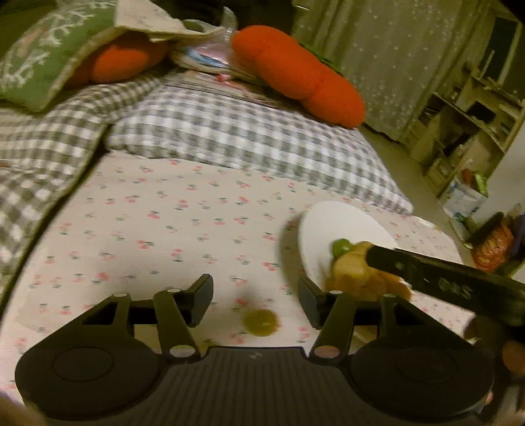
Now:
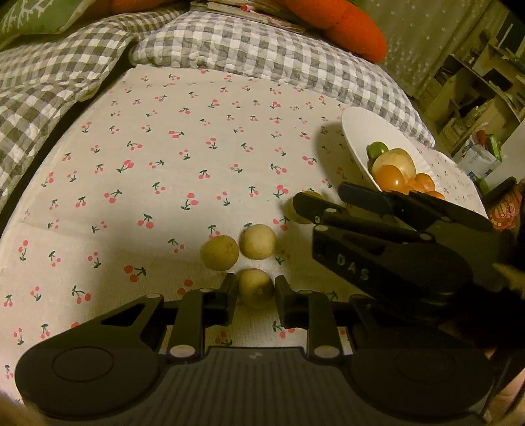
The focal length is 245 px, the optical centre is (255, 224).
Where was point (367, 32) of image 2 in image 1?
[343, 99]
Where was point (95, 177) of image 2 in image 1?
[76, 287]
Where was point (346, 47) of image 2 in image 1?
[321, 118]
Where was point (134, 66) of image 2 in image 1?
[109, 152]
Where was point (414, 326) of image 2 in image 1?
on the gripper
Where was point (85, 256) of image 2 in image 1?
hidden
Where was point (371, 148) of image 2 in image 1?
[334, 246]
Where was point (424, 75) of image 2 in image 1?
[407, 118]
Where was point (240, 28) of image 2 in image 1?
[211, 111]
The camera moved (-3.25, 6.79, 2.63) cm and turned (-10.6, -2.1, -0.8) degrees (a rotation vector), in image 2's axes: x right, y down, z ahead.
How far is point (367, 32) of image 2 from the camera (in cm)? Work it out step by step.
Same point in image 1: (343, 99)
Lens distortion: too large to triangulate
Estimated depth ≈ 35.0 cm
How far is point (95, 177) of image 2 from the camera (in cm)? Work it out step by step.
Same point in image 1: (76, 287)
Lens distortion: too large to triangulate
Estimated depth ≈ 18.6 cm
